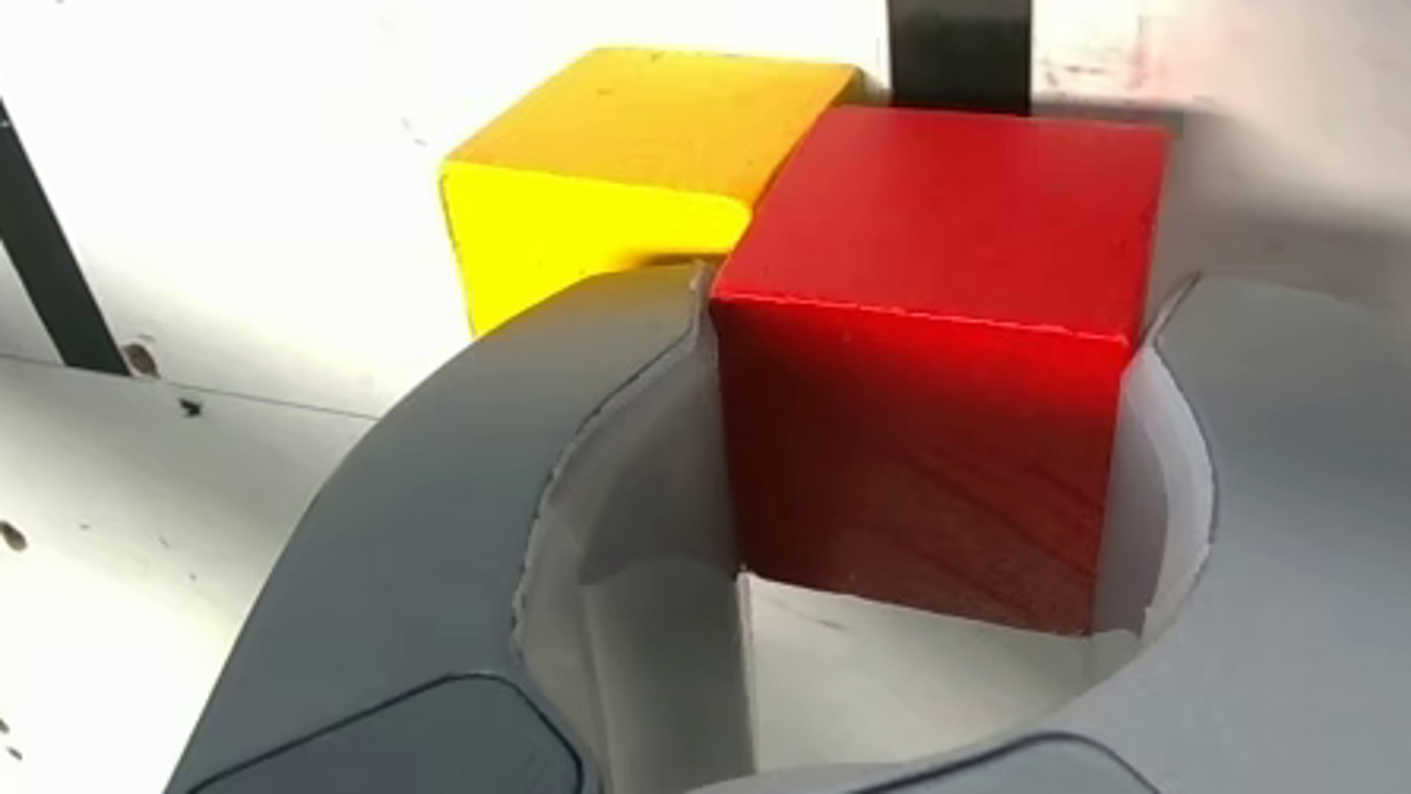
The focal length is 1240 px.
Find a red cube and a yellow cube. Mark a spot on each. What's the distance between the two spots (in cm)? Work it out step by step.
Red cube: pixel (928, 295), depth ≈ 11.0 cm
Yellow cube: pixel (640, 156), depth ≈ 14.1 cm
Difference across the image ≈ 3.3 cm
Depth difference = 14.1 - 11.0 = 3.1 cm
Total distance = sqrt(difference across the image^2 + depth difference^2) = sqrt(3.3^2 + 3.1^2) = 4.5 cm
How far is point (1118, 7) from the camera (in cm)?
14.4
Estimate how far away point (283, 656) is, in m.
0.079
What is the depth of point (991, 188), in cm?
12.4
